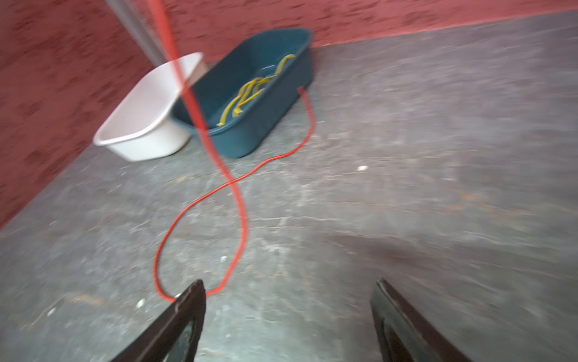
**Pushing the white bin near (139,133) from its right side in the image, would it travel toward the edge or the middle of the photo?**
The edge.

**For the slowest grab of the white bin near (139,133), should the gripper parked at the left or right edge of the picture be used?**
Right.

